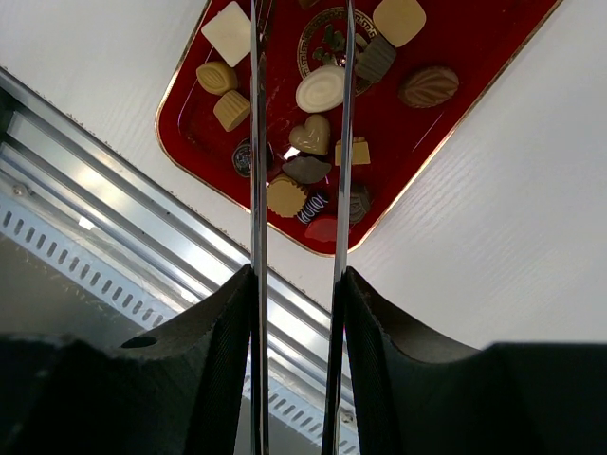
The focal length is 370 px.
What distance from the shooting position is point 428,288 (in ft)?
0.973

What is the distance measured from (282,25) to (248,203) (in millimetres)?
119

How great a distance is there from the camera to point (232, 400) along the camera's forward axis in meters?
0.092

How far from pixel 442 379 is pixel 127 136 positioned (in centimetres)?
28.8

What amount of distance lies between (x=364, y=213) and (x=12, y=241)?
305 millimetres

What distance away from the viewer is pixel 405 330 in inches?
3.22

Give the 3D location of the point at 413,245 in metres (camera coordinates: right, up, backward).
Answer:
(0.083, -0.014, -0.283)

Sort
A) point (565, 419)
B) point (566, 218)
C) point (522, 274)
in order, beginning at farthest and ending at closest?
1. point (522, 274)
2. point (566, 218)
3. point (565, 419)

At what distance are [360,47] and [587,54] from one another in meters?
0.137

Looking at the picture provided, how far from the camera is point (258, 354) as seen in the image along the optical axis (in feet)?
0.423

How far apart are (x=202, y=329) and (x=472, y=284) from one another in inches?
10.30

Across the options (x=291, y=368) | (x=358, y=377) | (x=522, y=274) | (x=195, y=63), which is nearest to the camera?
(x=358, y=377)

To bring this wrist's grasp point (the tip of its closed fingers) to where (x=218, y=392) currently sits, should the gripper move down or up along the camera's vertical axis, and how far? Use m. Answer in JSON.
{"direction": "down", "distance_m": 0.017}

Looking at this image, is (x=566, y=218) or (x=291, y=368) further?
(x=291, y=368)

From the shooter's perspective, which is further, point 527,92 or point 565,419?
point 527,92

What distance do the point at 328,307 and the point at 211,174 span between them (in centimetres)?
14.4

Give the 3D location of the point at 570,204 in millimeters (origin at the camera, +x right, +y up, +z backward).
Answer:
(187, 16, -258)

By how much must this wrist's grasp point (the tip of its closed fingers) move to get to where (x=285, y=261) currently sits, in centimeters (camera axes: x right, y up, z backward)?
(-1.2, -1.0, -15.1)

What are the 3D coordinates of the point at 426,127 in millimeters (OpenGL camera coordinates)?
(81, 66, -246)

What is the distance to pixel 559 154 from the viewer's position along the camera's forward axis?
9.69 inches

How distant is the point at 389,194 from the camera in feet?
0.837

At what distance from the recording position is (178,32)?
24.4cm

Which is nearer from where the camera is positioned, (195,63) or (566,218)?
(195,63)

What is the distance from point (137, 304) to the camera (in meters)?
0.333

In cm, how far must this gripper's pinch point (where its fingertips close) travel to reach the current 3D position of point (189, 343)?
8.2

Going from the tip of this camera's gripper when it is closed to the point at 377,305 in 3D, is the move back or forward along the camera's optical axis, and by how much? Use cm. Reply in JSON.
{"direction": "back", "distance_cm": 5.1}

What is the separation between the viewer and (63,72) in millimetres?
263
